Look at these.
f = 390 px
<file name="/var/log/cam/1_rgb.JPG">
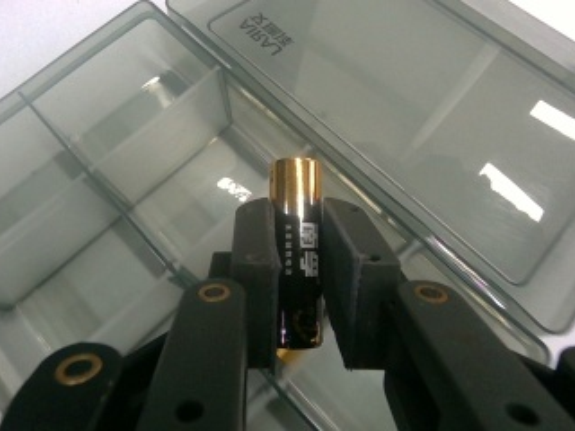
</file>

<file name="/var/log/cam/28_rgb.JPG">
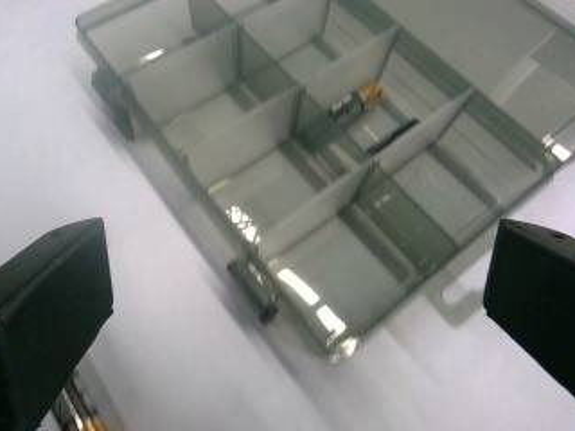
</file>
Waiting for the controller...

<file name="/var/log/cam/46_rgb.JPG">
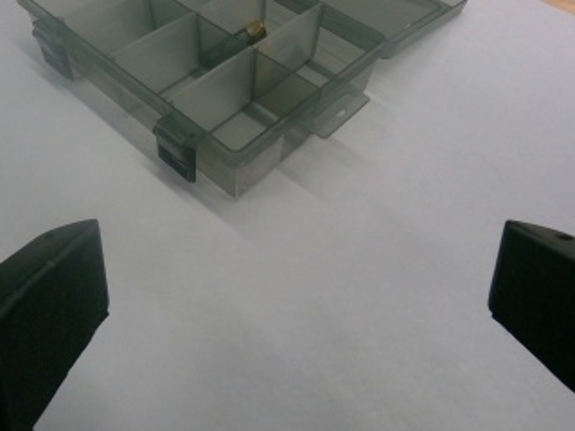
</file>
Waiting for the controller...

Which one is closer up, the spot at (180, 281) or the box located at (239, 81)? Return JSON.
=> {"estimate": "spot at (180, 281)"}
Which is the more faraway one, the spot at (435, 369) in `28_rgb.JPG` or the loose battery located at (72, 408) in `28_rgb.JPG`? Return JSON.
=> {"estimate": "spot at (435, 369) in `28_rgb.JPG`"}
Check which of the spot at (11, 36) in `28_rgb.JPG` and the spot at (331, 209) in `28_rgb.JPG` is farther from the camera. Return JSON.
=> {"estimate": "spot at (11, 36) in `28_rgb.JPG`"}
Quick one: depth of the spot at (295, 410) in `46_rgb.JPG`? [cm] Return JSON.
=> {"estimate_cm": 16.4}
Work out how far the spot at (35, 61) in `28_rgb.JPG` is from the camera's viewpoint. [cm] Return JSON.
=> {"estimate_cm": 22.0}
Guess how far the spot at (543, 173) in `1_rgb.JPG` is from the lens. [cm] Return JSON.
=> {"estimate_cm": 17.9}
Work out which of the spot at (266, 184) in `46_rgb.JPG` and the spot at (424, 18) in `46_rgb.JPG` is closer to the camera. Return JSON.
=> {"estimate": "spot at (266, 184) in `46_rgb.JPG`"}
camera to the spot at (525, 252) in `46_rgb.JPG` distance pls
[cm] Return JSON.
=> {"estimate_cm": 8.5}
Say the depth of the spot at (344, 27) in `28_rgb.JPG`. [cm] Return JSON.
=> {"estimate_cm": 24.5}
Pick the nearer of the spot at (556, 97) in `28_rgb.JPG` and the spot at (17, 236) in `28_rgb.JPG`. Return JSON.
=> {"estimate": "spot at (17, 236) in `28_rgb.JPG`"}
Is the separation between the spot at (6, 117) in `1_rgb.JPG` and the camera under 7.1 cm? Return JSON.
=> {"estimate": false}
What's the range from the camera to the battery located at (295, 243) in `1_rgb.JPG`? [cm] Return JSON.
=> {"estimate_cm": 10.0}
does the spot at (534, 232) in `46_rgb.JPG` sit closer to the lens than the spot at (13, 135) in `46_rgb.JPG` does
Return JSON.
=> {"estimate": true}
